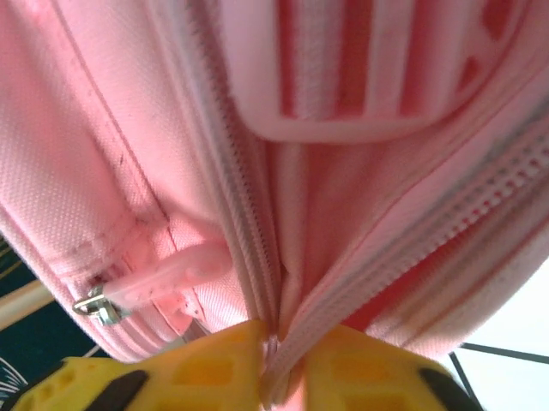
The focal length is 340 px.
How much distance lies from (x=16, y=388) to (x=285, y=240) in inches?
25.79

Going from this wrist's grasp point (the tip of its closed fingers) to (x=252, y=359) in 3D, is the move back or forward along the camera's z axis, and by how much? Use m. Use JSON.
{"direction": "back", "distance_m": 0.026}

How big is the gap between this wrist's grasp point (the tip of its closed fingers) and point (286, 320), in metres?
0.006

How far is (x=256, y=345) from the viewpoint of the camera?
0.073 metres

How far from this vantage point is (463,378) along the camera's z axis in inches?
6.65

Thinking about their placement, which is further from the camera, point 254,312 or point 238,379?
point 254,312

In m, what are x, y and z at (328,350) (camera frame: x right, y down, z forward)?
(0.011, 0.029, 0.070)

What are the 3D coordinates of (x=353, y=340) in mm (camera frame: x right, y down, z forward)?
(17, 29, 73)

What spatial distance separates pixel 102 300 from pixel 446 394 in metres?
0.095

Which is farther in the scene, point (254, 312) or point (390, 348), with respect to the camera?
point (254, 312)

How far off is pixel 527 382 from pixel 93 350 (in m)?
0.629

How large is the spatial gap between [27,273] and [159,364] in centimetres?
62.2

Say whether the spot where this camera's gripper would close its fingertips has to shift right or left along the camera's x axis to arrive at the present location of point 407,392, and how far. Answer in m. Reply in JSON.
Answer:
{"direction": "right", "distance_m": 0.020}

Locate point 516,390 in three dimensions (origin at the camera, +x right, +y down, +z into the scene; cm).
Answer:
(10.7, 8.0, 14.8)

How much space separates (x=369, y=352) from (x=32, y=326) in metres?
0.649

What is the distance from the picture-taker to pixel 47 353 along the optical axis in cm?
55.0

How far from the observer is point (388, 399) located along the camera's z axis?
0.187ft

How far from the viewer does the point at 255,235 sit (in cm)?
8.1

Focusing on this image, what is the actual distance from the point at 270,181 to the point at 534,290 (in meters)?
0.110

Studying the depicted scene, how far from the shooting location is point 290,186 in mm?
79

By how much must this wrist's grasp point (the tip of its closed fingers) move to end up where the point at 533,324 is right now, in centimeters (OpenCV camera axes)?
(9.7, 0.9, 3.5)

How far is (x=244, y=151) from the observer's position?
7.5 cm

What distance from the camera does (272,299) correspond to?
89 millimetres

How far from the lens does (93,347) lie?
58.3cm

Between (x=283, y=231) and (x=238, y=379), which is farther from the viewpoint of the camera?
(x=283, y=231)
